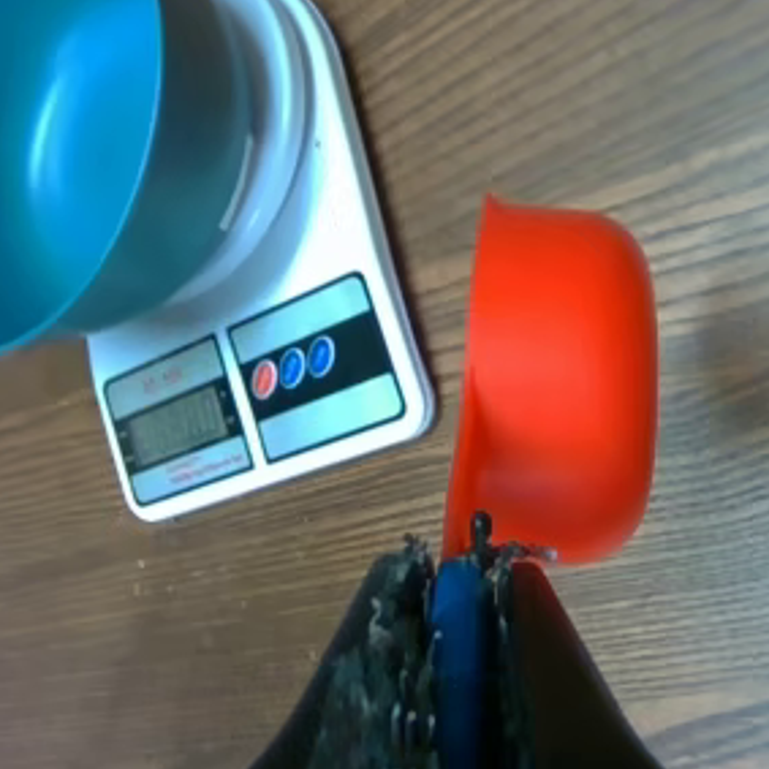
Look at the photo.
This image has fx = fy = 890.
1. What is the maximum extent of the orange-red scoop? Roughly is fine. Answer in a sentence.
The overall length of the orange-red scoop works out to 2 in.
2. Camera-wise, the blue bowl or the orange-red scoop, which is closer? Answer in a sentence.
Measured from the camera, the closer of the blue bowl and the orange-red scoop is the orange-red scoop.
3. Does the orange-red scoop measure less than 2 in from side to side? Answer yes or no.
yes
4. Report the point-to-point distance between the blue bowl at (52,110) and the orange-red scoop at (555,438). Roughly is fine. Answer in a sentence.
The blue bowl at (52,110) and the orange-red scoop at (555,438) sit about 13 in from each other.
